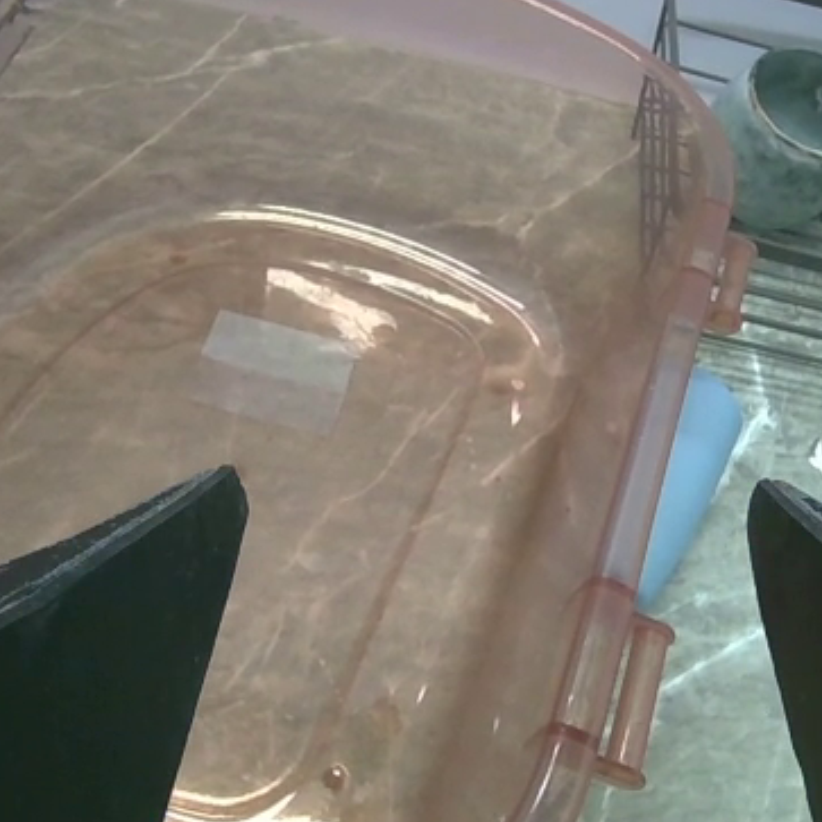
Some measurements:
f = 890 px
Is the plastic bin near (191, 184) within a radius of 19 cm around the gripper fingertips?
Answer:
No
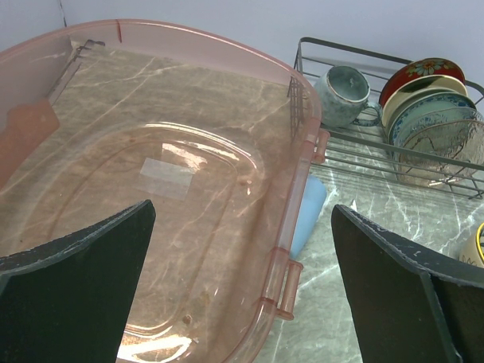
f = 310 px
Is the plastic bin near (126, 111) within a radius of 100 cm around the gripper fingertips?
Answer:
Yes
